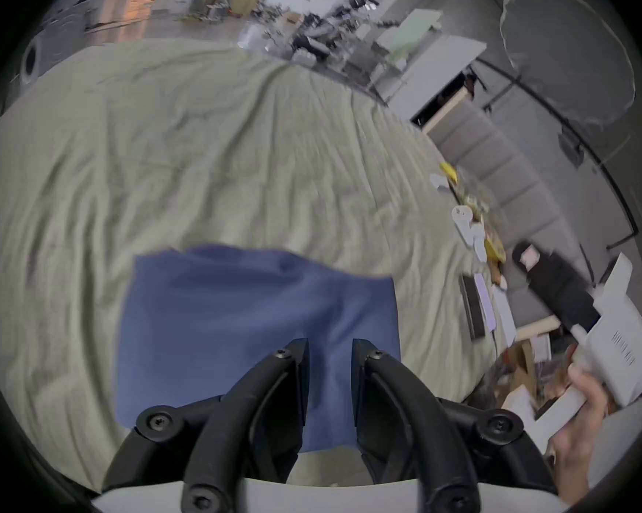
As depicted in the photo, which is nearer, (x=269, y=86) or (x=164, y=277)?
(x=164, y=277)

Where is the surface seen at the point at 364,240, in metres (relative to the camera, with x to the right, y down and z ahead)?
(0.064, -0.024, 0.307)

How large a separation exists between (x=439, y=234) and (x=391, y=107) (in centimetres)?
323.1

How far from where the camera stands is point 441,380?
259mm

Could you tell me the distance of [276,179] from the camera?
27.6 cm

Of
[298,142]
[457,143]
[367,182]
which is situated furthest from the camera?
[457,143]

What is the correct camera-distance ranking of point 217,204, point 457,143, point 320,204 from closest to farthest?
point 217,204 → point 320,204 → point 457,143

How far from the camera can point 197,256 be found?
0.583 feet

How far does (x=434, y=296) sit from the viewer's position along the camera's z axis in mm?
335

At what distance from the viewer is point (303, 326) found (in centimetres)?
19.5

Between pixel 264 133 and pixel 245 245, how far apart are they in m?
0.22

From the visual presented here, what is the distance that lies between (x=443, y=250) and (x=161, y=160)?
0.55 m

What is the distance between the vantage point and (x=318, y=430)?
0.496 ft

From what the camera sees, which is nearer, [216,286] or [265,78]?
[216,286]

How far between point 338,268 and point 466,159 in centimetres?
94.5

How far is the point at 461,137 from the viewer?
2.514 ft

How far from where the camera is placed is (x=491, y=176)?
0.65 meters

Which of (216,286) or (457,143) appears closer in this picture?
(216,286)

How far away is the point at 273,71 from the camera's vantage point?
18.46 inches

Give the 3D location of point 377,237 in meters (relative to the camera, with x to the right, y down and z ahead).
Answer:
(0.090, -0.031, 0.327)

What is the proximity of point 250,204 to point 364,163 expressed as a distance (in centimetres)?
28.9

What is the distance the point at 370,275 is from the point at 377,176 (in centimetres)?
24.9

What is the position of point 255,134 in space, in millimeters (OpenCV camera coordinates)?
(-110, -199, 296)
